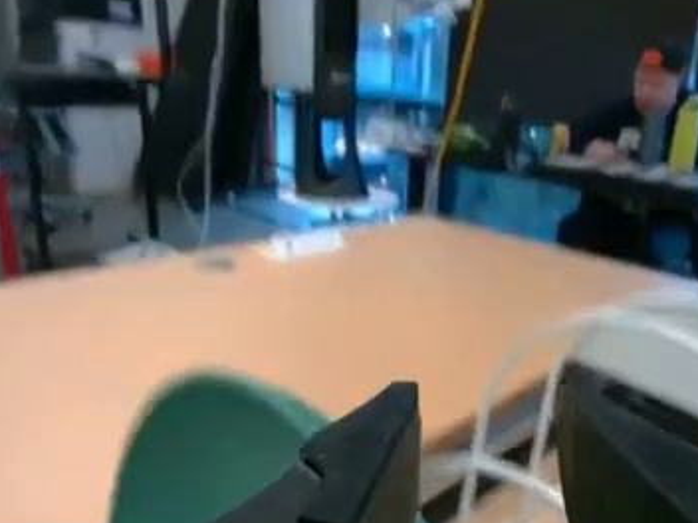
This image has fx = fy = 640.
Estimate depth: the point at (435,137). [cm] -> 267.5 centimeters.
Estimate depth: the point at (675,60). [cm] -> 238.4 centimeters.
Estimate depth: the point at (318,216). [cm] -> 205.1 centimeters.
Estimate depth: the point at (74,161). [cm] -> 424.0 centimeters.
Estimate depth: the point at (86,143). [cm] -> 423.3 centimeters.
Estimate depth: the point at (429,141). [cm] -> 262.2 centimeters.
